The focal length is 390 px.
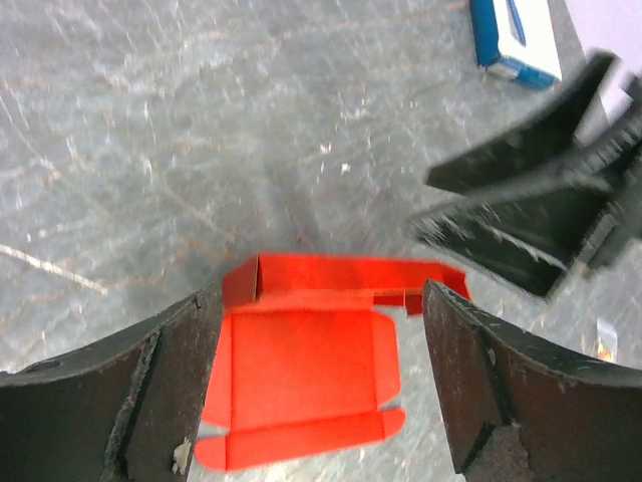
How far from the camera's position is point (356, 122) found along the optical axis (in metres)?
0.366

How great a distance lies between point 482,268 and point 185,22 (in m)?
0.288

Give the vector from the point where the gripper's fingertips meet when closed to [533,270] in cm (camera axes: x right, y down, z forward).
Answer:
(10.5, -0.5, 4.7)

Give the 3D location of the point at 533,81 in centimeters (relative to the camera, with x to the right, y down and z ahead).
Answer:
(26.1, -20.3, 49.4)

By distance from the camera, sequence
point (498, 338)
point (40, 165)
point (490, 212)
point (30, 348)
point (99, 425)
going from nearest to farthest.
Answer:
point (99, 425)
point (498, 338)
point (490, 212)
point (30, 348)
point (40, 165)

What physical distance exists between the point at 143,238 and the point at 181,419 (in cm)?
18.3

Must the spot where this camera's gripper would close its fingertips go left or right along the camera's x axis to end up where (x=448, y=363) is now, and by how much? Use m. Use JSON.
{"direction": "right", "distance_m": 0.038}

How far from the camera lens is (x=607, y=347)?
1.537 feet

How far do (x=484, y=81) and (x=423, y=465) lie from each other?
420mm

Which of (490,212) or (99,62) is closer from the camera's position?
(490,212)

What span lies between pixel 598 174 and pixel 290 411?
9.27 inches

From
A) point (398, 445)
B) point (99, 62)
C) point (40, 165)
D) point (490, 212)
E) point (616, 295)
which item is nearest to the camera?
point (490, 212)

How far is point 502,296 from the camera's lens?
15.94 inches

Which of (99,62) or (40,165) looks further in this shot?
(99,62)

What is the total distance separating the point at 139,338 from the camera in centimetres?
9.1

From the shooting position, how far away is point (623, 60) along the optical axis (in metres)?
0.591

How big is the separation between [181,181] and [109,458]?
23.4 centimetres

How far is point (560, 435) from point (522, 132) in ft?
0.715

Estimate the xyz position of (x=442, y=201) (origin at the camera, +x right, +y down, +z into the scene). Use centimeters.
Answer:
(11.6, -4.1, 39.5)

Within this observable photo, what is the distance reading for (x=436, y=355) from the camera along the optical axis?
0.418ft

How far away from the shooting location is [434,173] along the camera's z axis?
270 millimetres

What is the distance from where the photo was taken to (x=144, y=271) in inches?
10.11

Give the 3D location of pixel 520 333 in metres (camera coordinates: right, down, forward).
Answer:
(0.047, 0.022, 0.095)

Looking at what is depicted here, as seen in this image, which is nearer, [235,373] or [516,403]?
[516,403]

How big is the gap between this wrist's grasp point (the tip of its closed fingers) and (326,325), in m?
0.165

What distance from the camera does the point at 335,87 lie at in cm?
36.3

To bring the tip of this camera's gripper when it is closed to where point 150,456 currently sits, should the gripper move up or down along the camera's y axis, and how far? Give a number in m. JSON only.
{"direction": "down", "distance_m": 0.029}
